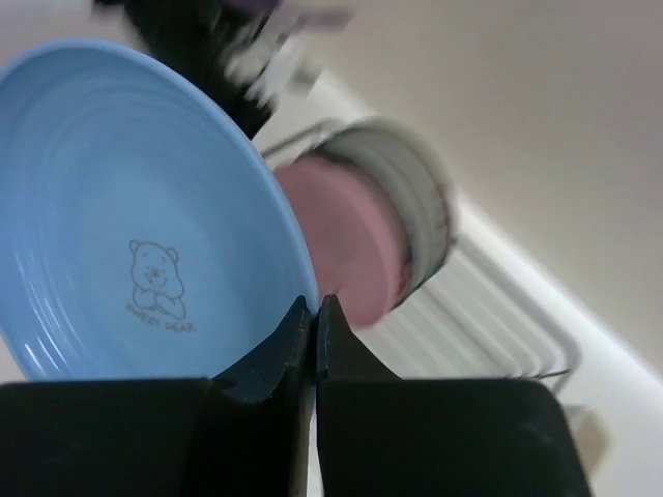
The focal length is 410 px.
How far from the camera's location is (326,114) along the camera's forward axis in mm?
707

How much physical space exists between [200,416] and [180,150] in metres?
0.148

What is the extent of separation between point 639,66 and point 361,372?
46.4 centimetres

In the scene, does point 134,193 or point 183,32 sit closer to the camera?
point 134,193

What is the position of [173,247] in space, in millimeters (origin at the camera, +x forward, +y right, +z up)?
(184, -72, 2)

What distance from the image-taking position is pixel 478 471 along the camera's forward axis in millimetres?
29

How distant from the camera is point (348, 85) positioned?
0.697m

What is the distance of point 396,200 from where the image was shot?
15.58 inches

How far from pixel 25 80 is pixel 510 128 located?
0.507m

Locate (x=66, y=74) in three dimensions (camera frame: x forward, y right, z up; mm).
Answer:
(157, -103, 69)

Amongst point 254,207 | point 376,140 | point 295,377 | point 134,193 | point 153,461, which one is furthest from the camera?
point 376,140

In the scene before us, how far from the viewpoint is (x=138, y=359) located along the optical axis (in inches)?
8.23

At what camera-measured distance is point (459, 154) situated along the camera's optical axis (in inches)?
23.68

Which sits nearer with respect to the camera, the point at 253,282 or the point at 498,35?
the point at 253,282

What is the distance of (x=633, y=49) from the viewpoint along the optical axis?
1.254 ft

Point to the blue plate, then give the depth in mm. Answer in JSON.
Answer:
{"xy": [124, 217], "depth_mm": 188}

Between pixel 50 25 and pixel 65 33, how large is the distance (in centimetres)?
2.0

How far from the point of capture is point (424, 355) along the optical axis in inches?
20.60
